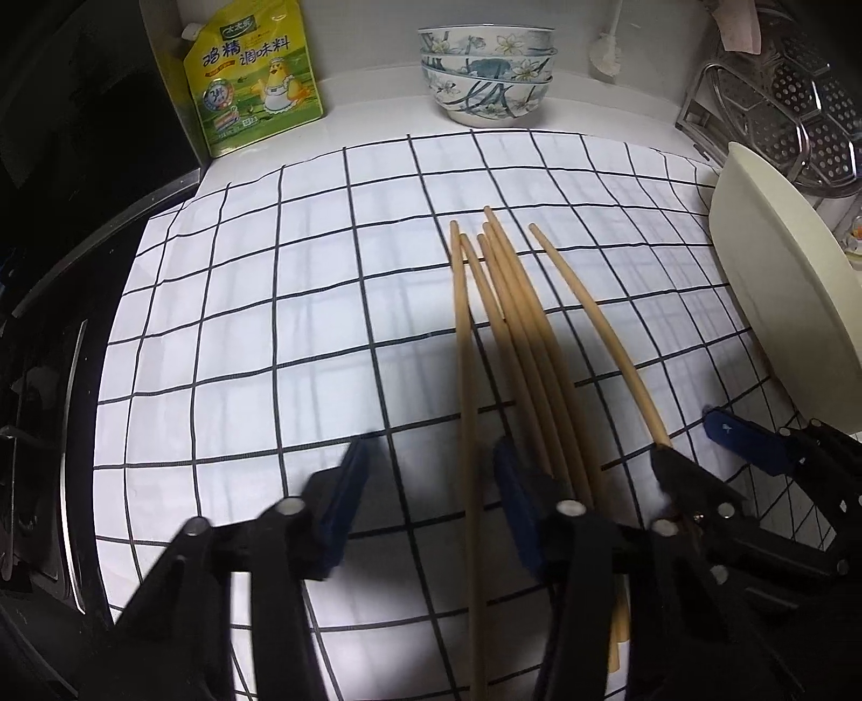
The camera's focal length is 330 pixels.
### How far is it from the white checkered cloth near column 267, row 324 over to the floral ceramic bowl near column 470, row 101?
Straight line: 23.1 cm.

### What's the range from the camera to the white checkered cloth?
Somewhere near 15.2 cm.

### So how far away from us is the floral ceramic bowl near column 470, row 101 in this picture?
Approximately 20.5 cm.

